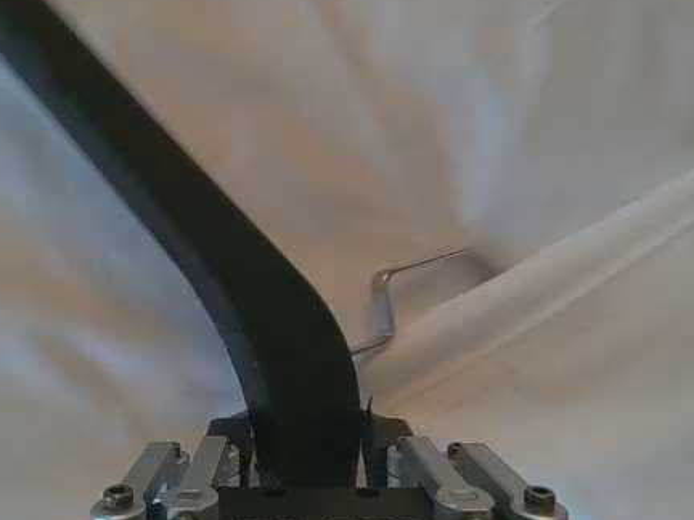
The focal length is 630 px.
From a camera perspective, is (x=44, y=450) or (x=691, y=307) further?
(x=691, y=307)

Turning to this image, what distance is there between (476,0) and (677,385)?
172mm

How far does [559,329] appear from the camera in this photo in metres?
0.248

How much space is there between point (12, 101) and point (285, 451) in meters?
0.154

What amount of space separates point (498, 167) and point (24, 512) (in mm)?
219

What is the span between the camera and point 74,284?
211mm

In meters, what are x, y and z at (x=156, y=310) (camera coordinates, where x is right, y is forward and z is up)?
(-0.068, 0.220, -0.018)

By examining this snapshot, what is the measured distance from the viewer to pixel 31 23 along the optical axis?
0.197 metres

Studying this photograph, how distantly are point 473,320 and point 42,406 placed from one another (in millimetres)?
158

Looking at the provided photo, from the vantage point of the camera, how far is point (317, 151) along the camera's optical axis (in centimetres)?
24.4

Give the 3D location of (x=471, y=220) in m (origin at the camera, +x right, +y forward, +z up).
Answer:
(0.049, 0.261, 0.016)

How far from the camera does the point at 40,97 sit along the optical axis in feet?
0.659

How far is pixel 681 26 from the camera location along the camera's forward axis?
0.313m

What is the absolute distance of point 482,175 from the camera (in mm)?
265

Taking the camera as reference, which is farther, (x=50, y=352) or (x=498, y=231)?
(x=498, y=231)

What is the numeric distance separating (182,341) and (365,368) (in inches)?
2.68

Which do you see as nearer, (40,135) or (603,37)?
(40,135)

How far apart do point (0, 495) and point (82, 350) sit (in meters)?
0.053

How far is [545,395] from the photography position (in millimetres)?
239

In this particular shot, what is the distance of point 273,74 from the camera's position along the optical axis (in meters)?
0.242

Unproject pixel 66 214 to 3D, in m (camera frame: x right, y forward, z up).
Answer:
(-0.099, 0.213, 0.016)
